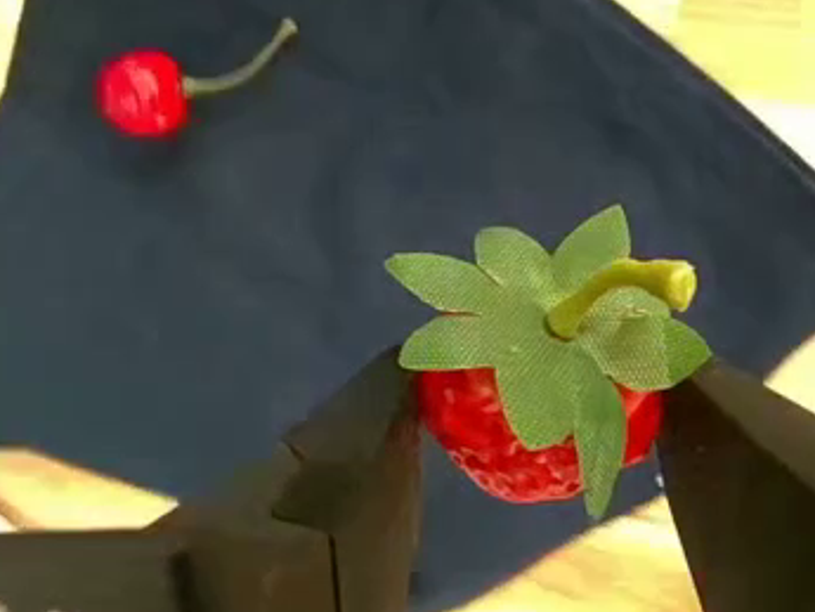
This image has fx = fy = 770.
**To push the strawberry @ <551, 350> toward the red berry @ <142, 100>, which side of the strawberry @ <551, 350> does my hand go on, right or left, from the camera's view?**
right

**Suppose the photo fades out column by column, beginning on the right. Is the navy cloth @ <147, 296> gone before the middle of the picture?**
no

**Someone meant to say 'the left one' of the strawberry @ <551, 350> and the red berry @ <142, 100>, as the camera sees them, but said 'the right one' by mistake. Which did they intend, the red berry @ <142, 100> or the strawberry @ <551, 350>?**
the red berry

**At a constant speed, which of the strawberry @ <551, 350> or the red berry @ <142, 100> would the camera reach sooner if heading straight for it?**
the strawberry

**Moving the navy cloth @ <147, 296> which way, right or left, would make it more off-centre in the picture?**
left

